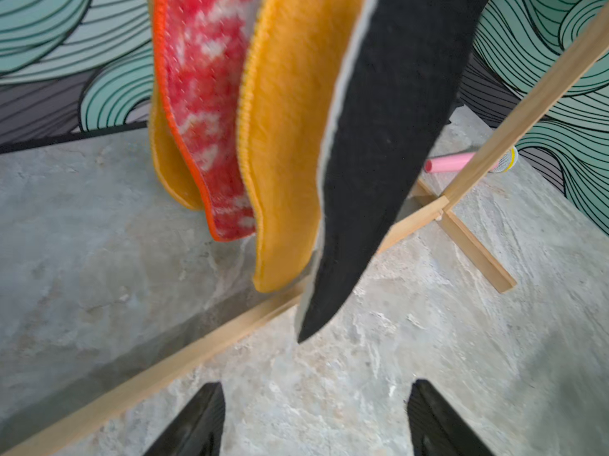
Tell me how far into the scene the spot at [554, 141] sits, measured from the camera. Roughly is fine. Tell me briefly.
57 centimetres or so.
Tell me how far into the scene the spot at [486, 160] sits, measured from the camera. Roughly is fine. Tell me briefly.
33 centimetres or so.
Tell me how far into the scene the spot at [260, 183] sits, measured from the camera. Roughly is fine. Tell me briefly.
14 centimetres or so.
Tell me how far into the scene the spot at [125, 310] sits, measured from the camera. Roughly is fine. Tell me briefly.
27 centimetres or so.
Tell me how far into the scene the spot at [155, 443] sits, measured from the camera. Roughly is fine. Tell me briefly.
7 centimetres or so.
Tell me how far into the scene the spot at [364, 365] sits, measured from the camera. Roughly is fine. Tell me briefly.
29 centimetres or so.
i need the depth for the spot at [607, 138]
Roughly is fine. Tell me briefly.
51 centimetres or so.
